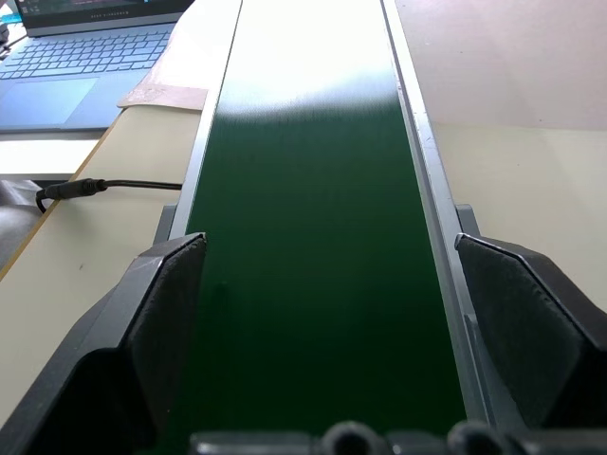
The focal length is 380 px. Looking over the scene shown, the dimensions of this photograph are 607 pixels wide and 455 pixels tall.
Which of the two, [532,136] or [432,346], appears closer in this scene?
[432,346]

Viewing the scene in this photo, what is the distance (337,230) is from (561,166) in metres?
0.158

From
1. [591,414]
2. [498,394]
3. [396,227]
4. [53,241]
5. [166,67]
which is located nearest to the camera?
[591,414]

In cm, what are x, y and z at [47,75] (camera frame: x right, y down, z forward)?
(-31.5, -19.0, 45.3)

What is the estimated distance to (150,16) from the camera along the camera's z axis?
18.99 inches

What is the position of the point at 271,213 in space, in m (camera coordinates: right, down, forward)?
(-0.011, -0.005, 0.125)

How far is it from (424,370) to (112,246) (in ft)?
0.542

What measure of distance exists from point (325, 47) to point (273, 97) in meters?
0.045

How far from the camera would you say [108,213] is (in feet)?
0.681

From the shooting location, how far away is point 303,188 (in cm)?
13.0

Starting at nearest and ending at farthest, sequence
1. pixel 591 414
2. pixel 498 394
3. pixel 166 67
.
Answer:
pixel 591 414
pixel 498 394
pixel 166 67

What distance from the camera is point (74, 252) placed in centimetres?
19.5

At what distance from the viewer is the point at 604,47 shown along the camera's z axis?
25.6cm

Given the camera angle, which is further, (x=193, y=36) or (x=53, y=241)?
(x=193, y=36)

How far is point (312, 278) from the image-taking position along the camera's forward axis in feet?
0.357

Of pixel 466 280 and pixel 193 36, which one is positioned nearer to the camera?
pixel 466 280

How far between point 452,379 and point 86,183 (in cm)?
20.6

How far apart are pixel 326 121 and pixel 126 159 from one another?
145 mm

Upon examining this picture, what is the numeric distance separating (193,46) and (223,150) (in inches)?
7.21

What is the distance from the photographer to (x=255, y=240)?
0.119 metres

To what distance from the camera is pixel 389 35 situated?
18.2cm

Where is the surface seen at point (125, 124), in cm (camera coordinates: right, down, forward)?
(-12.1, -7.1, 25.2)

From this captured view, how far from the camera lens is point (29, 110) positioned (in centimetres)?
41.1
